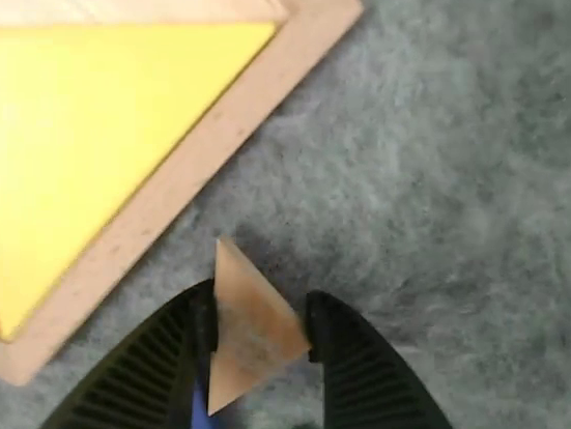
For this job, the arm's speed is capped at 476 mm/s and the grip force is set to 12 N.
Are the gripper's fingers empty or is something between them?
There is a small light brown piece between the fingers.

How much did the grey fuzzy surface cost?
Can't tell from the photo.

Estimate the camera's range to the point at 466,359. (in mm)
154

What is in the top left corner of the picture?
It is a yellow triangular shape with a light brown border.

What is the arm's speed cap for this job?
476 mm/s

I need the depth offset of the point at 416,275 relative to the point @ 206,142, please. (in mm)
22

